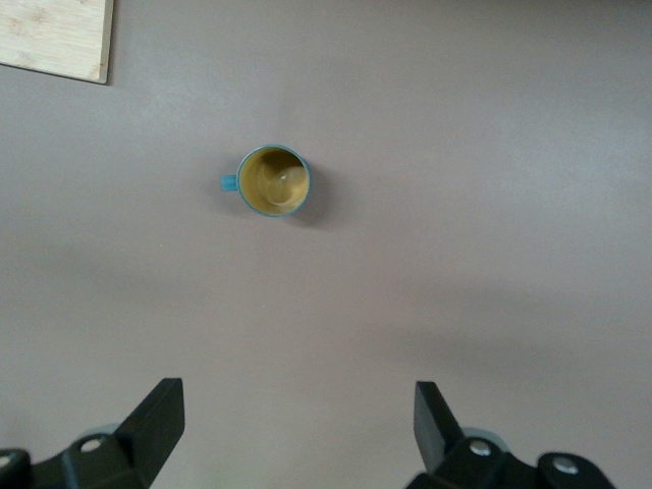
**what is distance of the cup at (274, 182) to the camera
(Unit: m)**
0.537 meters

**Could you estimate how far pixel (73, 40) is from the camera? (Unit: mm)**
502 millimeters

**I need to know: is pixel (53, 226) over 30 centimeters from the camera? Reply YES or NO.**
YES

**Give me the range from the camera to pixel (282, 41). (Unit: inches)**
19.9 inches

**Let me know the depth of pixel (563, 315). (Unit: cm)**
56.1 centimeters

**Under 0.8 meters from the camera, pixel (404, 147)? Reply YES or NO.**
YES

